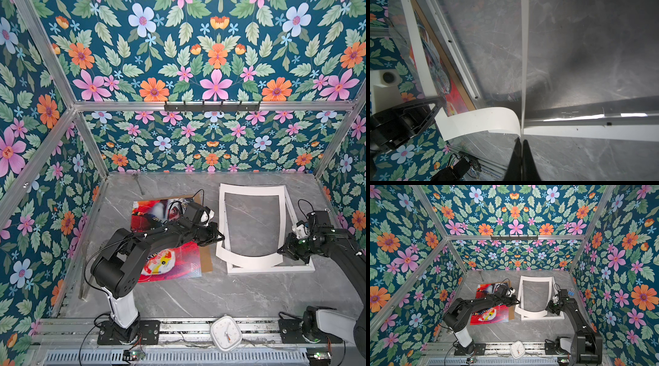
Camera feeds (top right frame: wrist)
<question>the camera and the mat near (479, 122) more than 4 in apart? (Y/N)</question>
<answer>Y</answer>
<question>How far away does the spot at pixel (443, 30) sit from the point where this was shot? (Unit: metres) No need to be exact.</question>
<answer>About 0.23 m.</answer>
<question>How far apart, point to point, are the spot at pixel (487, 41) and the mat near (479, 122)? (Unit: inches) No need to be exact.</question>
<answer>Around 6 in.</answer>
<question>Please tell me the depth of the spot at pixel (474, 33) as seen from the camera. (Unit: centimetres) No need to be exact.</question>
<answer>Looks like 21 cm.</answer>
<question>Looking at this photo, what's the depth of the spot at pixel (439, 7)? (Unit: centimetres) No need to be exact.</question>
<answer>About 25 cm from the camera.</answer>
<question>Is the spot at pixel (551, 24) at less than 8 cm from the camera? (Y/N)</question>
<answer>N</answer>
